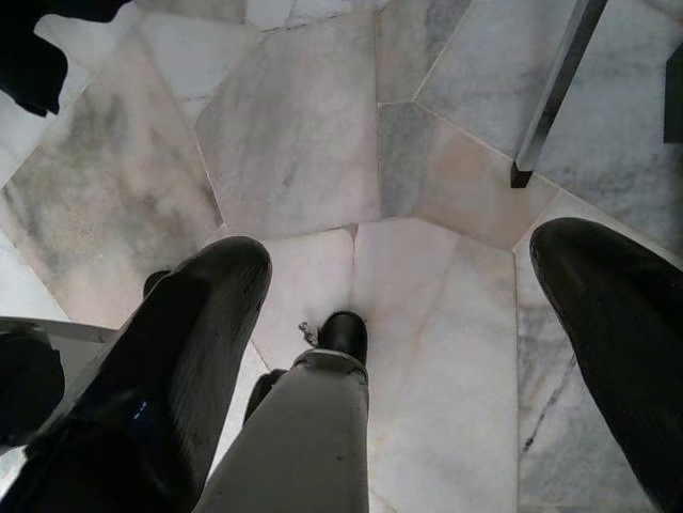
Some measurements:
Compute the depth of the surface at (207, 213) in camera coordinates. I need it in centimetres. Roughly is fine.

about 67 centimetres

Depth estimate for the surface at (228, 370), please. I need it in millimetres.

about 82 millimetres

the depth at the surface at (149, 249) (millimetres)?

about 673 millimetres

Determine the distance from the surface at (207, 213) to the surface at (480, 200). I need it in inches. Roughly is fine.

about 16 inches

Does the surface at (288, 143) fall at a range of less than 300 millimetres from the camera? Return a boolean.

false

